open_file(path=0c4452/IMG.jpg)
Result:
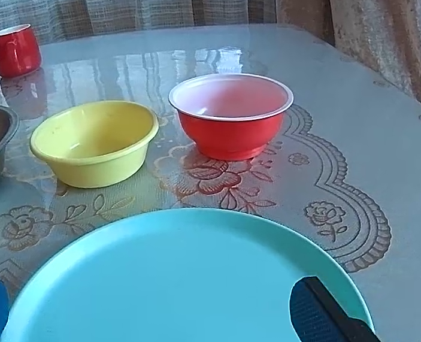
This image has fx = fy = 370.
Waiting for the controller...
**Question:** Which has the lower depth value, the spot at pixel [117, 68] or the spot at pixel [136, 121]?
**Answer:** It's the spot at pixel [136, 121].

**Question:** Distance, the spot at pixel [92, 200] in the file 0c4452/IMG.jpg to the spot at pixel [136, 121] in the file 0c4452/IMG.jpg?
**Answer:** Around 94mm.

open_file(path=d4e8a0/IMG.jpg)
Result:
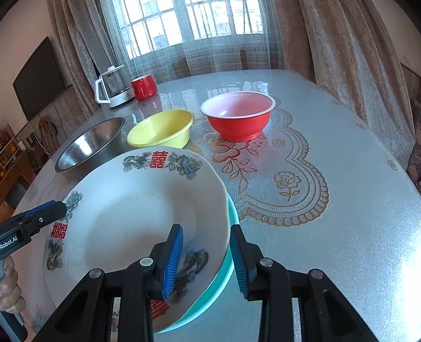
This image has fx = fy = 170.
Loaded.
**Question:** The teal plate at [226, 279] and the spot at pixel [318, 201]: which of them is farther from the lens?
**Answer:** The spot at pixel [318, 201].

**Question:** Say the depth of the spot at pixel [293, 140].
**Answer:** Estimated at 248mm.

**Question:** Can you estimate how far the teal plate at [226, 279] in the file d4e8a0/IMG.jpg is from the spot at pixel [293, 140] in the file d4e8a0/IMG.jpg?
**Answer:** About 222mm apart.

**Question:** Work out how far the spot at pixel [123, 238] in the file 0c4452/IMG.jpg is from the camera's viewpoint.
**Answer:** 245mm from the camera.

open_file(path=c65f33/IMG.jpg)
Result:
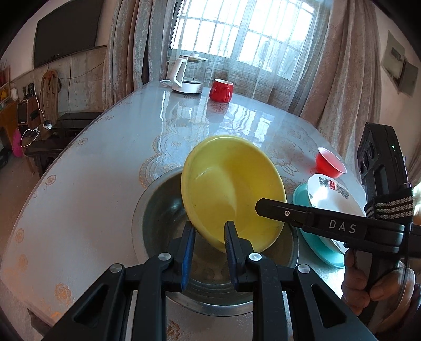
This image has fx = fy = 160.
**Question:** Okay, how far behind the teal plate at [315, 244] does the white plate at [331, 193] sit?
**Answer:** Estimated 73mm.

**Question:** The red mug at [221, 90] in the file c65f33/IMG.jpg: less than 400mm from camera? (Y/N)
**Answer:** N

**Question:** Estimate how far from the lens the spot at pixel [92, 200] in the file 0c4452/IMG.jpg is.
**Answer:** Approximately 292mm.

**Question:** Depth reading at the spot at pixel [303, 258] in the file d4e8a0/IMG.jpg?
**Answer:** Estimated at 123mm.

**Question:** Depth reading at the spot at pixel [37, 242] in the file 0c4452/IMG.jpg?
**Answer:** I'd say 249mm.

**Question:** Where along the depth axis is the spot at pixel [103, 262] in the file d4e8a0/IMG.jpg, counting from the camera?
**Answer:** It's 129mm away.

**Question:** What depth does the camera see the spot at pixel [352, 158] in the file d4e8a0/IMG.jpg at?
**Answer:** Its depth is about 197mm.

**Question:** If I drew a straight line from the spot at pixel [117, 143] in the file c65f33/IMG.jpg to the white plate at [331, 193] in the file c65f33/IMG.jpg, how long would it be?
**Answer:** approx 462mm

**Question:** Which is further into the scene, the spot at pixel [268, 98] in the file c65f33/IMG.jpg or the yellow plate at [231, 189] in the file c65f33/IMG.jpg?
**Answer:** The farther one is the spot at pixel [268, 98] in the file c65f33/IMG.jpg.

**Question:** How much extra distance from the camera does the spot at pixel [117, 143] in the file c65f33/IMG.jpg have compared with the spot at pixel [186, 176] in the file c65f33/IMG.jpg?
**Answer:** Approximately 156mm.

